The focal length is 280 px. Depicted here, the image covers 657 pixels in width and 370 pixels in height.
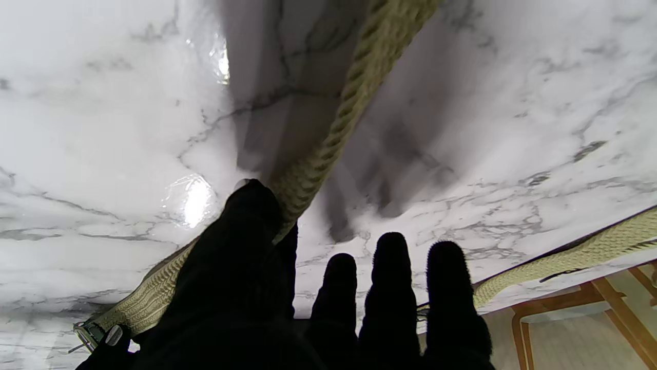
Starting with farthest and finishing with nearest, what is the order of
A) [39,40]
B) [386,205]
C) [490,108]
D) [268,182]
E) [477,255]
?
[477,255] → [386,205] → [268,182] → [490,108] → [39,40]

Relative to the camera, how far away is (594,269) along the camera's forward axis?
29.3 centimetres

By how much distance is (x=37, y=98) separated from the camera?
88 mm

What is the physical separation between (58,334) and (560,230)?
1.649 feet

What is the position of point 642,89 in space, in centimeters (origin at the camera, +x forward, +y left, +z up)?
(10.6, -12.5, 4.2)

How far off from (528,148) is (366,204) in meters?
0.080

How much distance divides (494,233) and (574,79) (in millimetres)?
123

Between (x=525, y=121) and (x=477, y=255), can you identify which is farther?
(x=477, y=255)

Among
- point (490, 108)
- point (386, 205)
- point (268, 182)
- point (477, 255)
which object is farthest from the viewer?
point (477, 255)

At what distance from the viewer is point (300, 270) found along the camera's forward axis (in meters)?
0.220

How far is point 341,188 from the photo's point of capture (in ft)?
0.460

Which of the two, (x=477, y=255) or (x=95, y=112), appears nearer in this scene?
(x=95, y=112)

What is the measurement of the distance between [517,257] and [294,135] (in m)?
0.239

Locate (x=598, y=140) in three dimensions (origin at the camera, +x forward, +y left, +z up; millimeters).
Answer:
(128, -128, 26)

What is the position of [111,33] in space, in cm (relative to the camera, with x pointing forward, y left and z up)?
(7.5, 5.7, 4.4)

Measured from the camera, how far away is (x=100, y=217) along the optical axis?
141 mm

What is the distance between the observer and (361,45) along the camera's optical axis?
79 mm

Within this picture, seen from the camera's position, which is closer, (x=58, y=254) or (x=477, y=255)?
(x=58, y=254)

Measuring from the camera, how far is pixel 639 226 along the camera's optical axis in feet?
0.650

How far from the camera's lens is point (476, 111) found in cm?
10.8

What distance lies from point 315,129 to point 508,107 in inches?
2.97

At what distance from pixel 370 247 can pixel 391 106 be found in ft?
0.388

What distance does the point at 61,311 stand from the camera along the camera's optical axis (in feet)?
0.819
